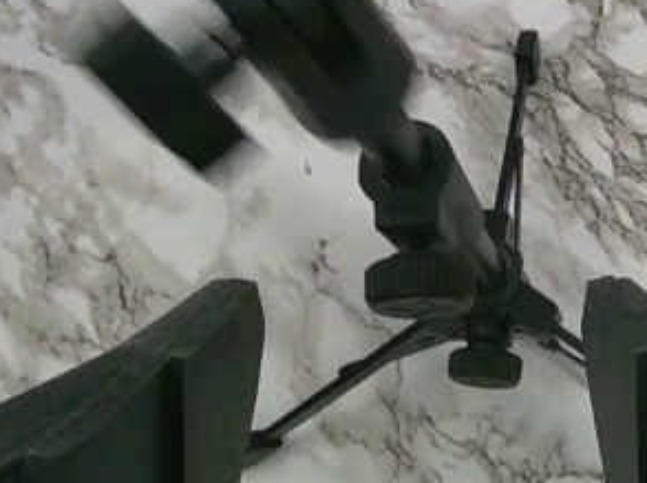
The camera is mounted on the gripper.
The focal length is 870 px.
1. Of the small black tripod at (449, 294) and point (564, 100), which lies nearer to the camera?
The small black tripod at (449, 294).
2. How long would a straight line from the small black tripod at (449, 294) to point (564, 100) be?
About 0.180 metres.
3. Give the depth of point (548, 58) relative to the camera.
About 0.336 metres.
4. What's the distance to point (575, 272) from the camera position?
About 0.308 metres.
